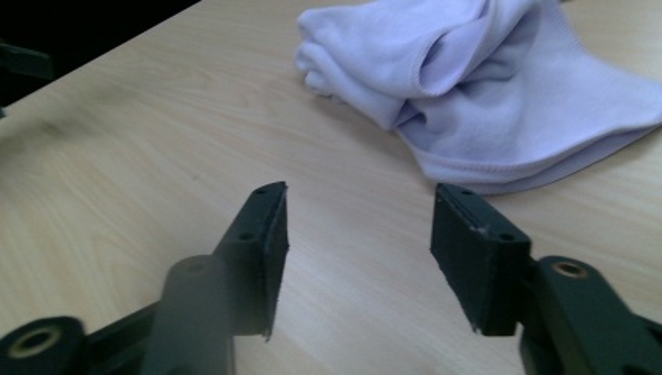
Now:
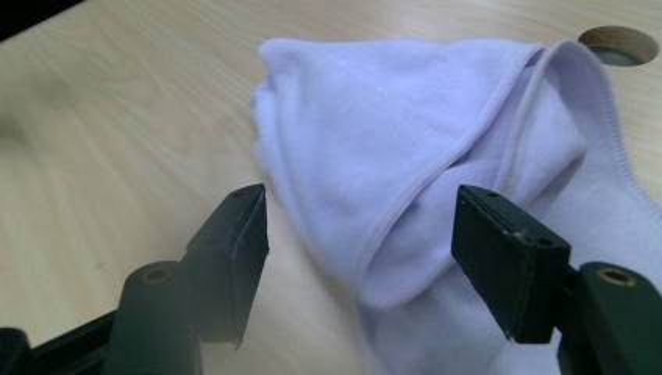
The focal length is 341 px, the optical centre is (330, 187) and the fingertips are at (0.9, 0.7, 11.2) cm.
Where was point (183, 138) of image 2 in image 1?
[240, 98]
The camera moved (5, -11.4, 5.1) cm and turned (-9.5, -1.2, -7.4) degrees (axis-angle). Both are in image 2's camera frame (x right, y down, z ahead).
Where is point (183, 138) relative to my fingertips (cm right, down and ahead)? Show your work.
In image 1: (240, 98)
Lens distortion: small
Corrected for the turn = (240, 98) rotated by (9.5, 1.2, 7.4) degrees = (259, 24)
Disparity in y = 24 - 138 = -114 px
Pixels from centre = 24 - 187 = -163 px
Depth = (focal length * move down - pixels from centre * move ahead) / disparity = (341 * (-11.4) - (-163) * 5.1) / (-114) = (-3887.4 - (-831.3)) / (-114) = -3056.1 / (-114) = 26.8 cm
Right of the camera = (x - centre x) * depth / focal length = (183 - 330) * 26.8 / 341 = -11.6 cm
Down from the camera = (y - centre y) * depth / focal length = (138 - 187) * 26.8 / 341 = -3.9 cm
Offset = (right, down, depth) - fingertips = (-11.6, -3.9, 26.8) - (0.9, 0.7, 11.2) = (-12.5, -4.6, 15.6) cm
Would closing now pinch that exact spot? no
